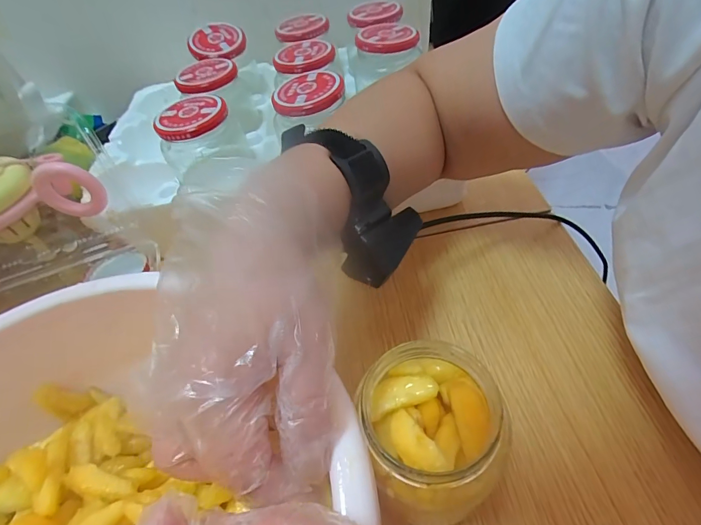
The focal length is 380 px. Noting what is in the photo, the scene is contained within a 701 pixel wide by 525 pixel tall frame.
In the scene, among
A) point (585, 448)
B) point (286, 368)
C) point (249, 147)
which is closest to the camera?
point (286, 368)

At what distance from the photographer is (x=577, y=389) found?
0.283 meters

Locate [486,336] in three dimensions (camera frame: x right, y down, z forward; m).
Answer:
(0.116, 0.063, 0.320)

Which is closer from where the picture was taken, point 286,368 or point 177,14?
point 286,368

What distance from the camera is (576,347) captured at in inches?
11.98

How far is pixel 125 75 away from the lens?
662 millimetres

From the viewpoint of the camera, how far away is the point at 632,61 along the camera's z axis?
20.1cm

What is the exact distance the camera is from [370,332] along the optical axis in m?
0.339

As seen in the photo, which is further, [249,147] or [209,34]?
[209,34]

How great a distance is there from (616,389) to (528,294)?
0.097 m

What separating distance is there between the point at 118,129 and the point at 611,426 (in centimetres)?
62.3

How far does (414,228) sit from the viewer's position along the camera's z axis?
0.274 metres

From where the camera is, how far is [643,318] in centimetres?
24.4

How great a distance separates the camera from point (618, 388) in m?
0.280

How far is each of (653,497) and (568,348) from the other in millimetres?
105

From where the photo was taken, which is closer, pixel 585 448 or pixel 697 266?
pixel 697 266

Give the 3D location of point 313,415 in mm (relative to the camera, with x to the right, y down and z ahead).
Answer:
(-16, 64, 158)

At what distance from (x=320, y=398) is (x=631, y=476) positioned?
0.229 meters

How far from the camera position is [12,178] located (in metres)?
0.378

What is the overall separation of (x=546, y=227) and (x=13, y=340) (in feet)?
1.494

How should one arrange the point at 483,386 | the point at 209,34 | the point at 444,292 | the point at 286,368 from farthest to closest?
the point at 209,34, the point at 444,292, the point at 483,386, the point at 286,368

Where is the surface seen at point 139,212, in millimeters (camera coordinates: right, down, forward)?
(-211, -50, 382)

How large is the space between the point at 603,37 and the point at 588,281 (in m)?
0.209
